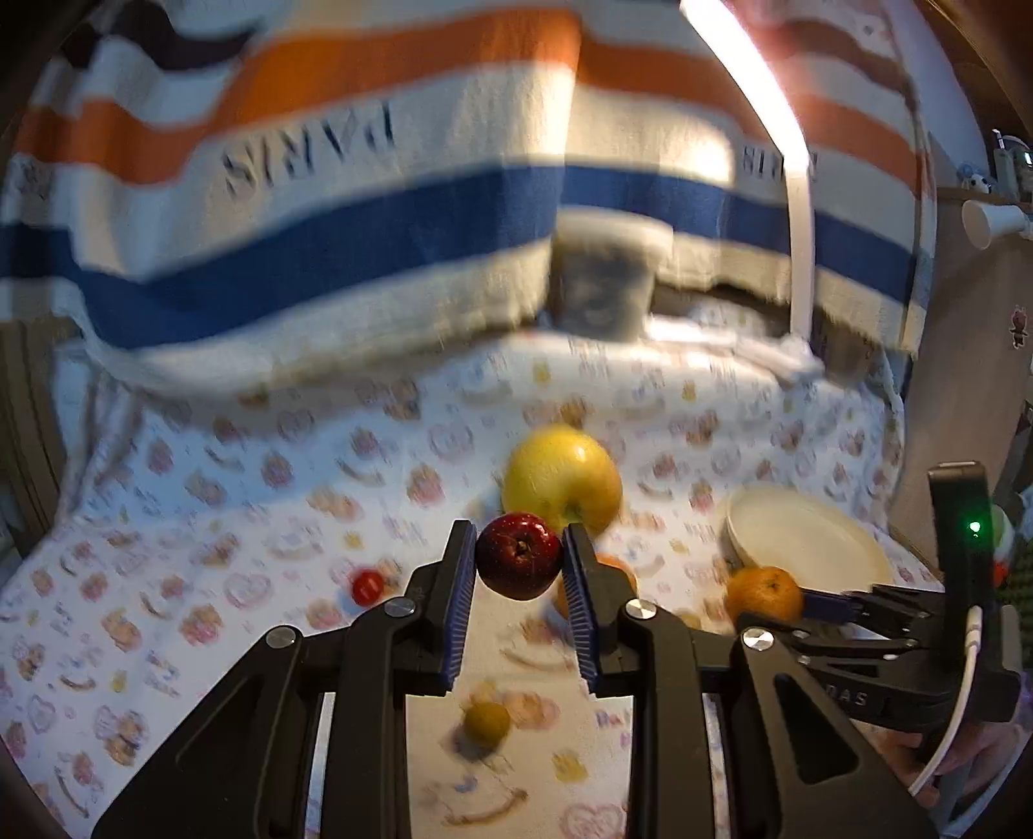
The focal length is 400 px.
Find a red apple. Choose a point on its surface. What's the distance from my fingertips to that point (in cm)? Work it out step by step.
Where the fingertips would meet: pixel (513, 534), depth: about 13.1 cm
Red apple: pixel (518, 555), depth: about 11.2 cm
Ahead = object depth - fingertip depth = 11.2 - 13.1 = -1.9 cm
Right of the fingertips: about 0.2 cm
Down from the fingertips: about 0.2 cm
Total distance = sqrt(ahead^2 + right^2 + down^2) = sqrt((-1.9)^2 + 0.2^2 + 0.2^2) = 1.9 cm
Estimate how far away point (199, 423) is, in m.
0.269
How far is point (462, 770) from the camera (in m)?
0.131
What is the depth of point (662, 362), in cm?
31.0
